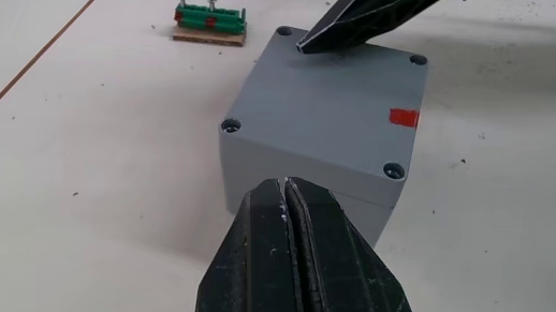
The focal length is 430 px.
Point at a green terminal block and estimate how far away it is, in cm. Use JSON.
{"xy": [190, 16], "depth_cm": 28.7}
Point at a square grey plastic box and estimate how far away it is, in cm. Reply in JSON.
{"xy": [328, 120], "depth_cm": 16.4}
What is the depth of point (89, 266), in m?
0.190
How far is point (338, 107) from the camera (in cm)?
16.8
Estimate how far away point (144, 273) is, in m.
0.188
